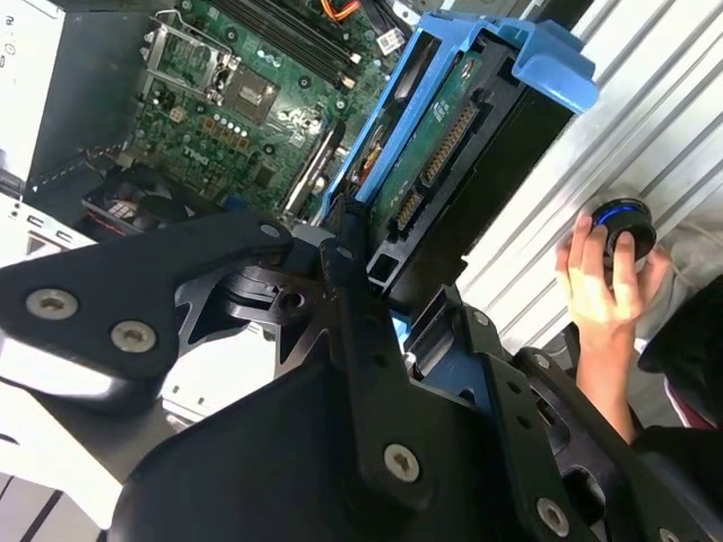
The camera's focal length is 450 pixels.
est. distance the disk at column 435, row 153 to point column 360, row 262 - 0.037 m
the disk at column 435, row 153 distance from viewpoint - 0.125 m
estimated 3D distance, point column 132, row 298 to point column 257, row 340 - 0.545 m
camera-to-point column 132, row 298 distance - 0.073 m
spatial distance point column 489, row 468 to point column 379, row 374 - 0.025 m
nearer item, point column 138, row 410 vs point column 67, row 195 - point column 138, row 410
